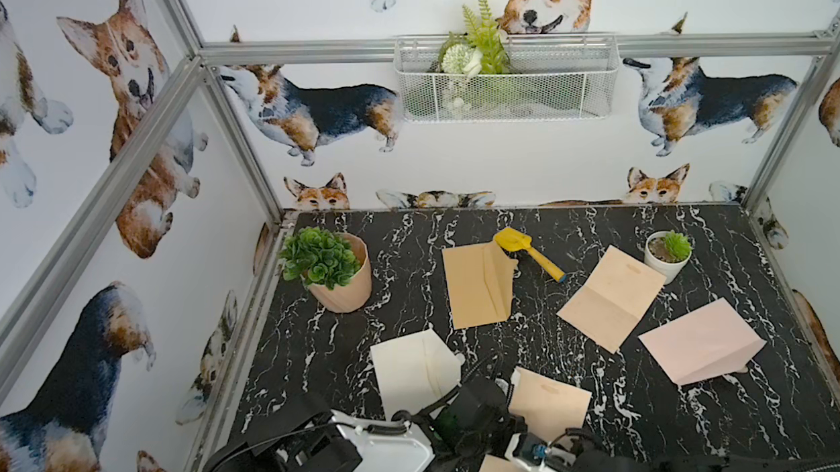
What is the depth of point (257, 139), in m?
1.102
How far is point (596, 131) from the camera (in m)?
1.122
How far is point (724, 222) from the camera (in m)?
1.220
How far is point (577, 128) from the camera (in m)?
1.118
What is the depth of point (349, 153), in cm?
114.2
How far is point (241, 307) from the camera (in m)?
1.114
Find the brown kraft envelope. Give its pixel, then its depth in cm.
(480, 277), 110.5 cm
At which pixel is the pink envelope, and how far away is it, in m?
(714, 340), 1.012 m
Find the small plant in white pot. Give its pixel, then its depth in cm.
(669, 251), 102.7 cm
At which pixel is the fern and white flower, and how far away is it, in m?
(471, 53), 0.834 m
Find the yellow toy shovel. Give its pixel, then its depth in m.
(514, 241), 1.151 m
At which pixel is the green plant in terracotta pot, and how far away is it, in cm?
(337, 267), 92.9 cm
